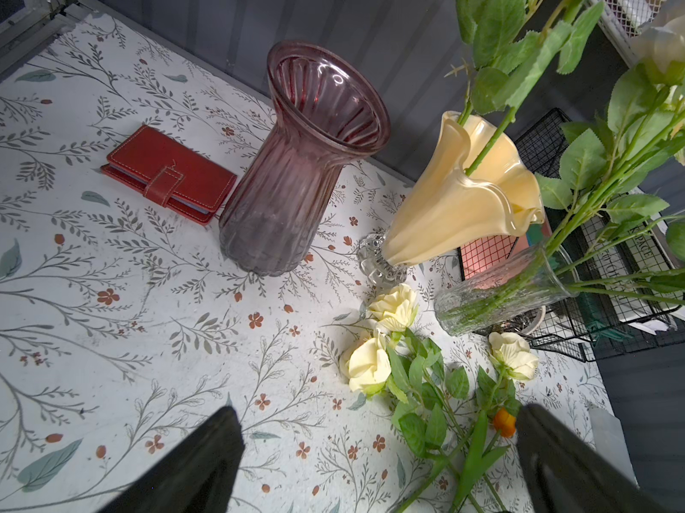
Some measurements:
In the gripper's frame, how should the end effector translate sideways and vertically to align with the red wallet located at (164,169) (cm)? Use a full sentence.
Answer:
In gripper coordinates, pointing the fingers straight at the red wallet located at (164,169) calls for a shift of 23 centimetres left and 3 centimetres up.
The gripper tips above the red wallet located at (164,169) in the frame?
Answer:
No.
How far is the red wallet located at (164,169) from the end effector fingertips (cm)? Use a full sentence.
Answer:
Measured from the fingertips, the red wallet located at (164,169) is 34 centimetres away.
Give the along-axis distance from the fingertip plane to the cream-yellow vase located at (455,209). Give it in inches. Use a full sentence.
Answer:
The forward distance from the fingertips along the gripper's pointing direction to the cream-yellow vase located at (455,209) is 9 inches.
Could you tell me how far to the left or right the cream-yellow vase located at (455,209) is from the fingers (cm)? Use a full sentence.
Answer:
Lining my fingers up with the cream-yellow vase located at (455,209) takes a sideways move of 8 centimetres right.
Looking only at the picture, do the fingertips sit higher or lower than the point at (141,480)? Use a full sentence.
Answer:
The fingertips are higher in the picture.
